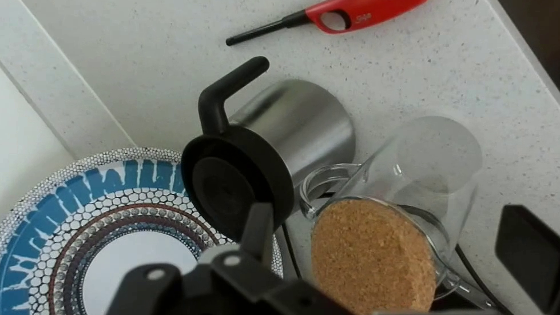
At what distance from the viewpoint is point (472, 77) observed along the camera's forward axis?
0.429 meters

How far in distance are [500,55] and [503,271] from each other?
0.268 m

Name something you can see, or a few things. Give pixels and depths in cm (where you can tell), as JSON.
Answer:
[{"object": "clear jug", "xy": [416, 162]}, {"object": "kettle", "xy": [310, 124], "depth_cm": 49.8}, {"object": "lid", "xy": [372, 256], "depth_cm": 30.1}, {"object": "lighter", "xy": [385, 2], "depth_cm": 42.2}]

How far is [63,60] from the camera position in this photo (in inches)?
32.86

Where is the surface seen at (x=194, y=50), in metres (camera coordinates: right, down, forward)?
(-0.127, -0.159, 0.642)

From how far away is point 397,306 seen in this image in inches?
11.31

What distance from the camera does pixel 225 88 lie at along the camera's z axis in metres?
0.448

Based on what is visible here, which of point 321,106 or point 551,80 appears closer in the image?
point 551,80

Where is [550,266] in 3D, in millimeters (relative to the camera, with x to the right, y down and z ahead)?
(82, 33, 121)

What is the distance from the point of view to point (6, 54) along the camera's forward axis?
0.787m

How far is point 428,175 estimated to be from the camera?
1.646 feet

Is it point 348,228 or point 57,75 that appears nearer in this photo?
point 348,228

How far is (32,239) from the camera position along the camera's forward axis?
63.4 cm

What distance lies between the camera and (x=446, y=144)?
0.475 metres

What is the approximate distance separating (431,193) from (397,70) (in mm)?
157

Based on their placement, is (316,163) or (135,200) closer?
(316,163)

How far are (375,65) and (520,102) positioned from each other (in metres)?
0.159

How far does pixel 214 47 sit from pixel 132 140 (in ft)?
1.064
